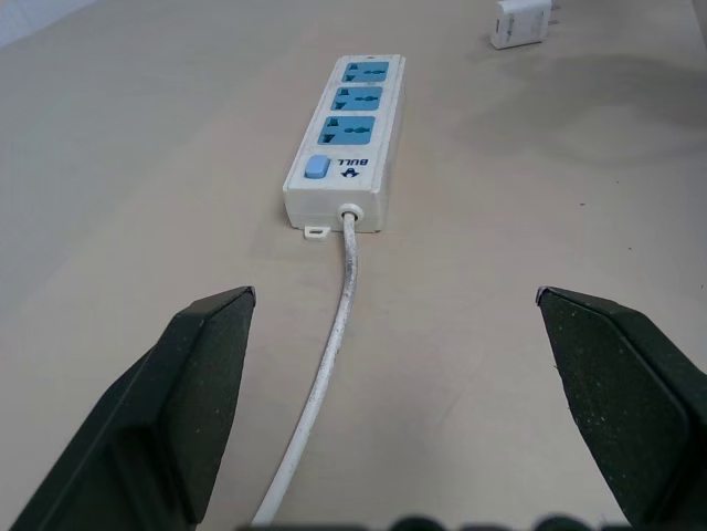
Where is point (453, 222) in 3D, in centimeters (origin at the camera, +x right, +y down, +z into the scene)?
(5.9, -2.6, 25.7)

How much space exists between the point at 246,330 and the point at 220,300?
13 mm

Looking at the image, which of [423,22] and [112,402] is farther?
[423,22]

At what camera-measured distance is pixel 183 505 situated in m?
0.07

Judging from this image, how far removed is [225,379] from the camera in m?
0.08

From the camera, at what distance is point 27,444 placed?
0.20 metres

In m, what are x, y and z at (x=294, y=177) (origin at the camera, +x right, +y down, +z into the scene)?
(-0.034, -0.051, 0.249)

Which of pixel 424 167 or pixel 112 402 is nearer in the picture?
pixel 112 402

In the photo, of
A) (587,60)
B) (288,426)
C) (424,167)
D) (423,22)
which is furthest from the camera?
(423,22)

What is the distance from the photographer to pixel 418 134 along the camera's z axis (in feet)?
1.04

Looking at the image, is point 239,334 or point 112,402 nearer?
point 112,402

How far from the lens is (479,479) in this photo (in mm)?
169

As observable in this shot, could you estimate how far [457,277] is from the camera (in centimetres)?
23.2

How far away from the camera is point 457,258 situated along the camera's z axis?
0.786 ft

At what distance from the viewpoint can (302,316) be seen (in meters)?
0.23

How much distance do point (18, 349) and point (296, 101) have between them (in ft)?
0.87

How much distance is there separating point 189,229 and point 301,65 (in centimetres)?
21.7

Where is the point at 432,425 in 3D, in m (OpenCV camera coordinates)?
(0.033, 0.067, 0.184)

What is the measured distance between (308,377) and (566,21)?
0.41 metres

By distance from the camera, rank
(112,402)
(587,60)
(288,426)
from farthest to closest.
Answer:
(587,60) > (288,426) > (112,402)

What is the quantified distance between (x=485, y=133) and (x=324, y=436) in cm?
23.5

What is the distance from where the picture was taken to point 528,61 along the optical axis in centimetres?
36.8

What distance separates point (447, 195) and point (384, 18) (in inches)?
11.51
